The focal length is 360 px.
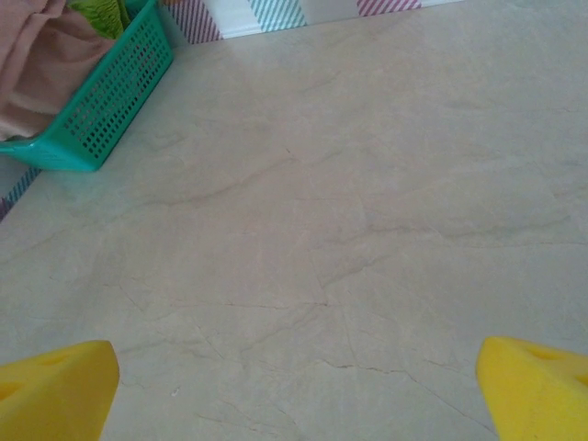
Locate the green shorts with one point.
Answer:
(97,14)

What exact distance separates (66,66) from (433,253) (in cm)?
52.3

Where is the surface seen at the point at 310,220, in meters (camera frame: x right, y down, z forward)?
(0.021, -0.002, 0.369)

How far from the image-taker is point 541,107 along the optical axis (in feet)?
1.091

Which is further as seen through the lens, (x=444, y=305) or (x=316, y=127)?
(x=316, y=127)

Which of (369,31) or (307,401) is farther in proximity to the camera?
(369,31)

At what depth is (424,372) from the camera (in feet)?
0.848

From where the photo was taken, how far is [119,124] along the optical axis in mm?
598

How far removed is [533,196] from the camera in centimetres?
29.4

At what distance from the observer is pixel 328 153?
407mm

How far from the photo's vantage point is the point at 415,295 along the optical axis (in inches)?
11.39

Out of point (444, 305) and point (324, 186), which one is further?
point (324, 186)

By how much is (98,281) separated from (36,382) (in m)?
0.422

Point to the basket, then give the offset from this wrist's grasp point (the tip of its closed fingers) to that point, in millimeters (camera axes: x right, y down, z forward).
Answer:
(110, 101), offset (-287, -227, 479)

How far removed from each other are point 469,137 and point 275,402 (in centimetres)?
29.9

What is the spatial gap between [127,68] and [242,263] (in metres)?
0.422

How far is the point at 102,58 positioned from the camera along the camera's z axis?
1.782 feet

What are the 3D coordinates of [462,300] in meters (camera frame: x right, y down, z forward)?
(0.132, 0.060, 0.273)

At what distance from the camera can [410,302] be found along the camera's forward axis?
28.8 centimetres
